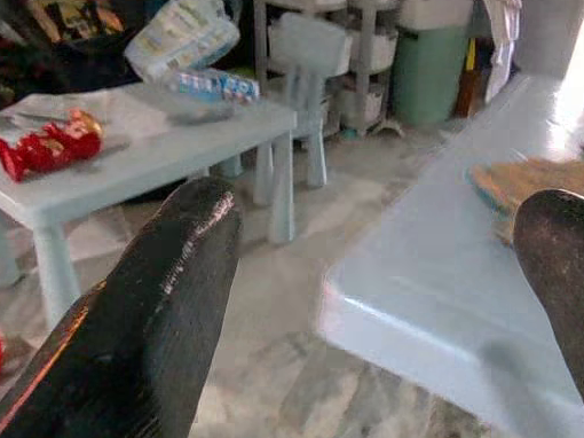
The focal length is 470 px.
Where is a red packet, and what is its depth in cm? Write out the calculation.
Pixel: (41, 146)
Edge pixels: (43, 126), (57, 170)
Size in the image = sqrt((57 - 43)^2 + (170 - 126)^2) = 46 px
Real size: about 8.9 cm
Distance = focal length * real size / size in the image = 470 * 8.9 / 46 = 90.9 cm
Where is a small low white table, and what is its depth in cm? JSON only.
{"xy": [128, 148], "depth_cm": 100.9}
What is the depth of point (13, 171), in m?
0.855
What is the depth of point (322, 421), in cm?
96.9
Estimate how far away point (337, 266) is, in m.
0.305
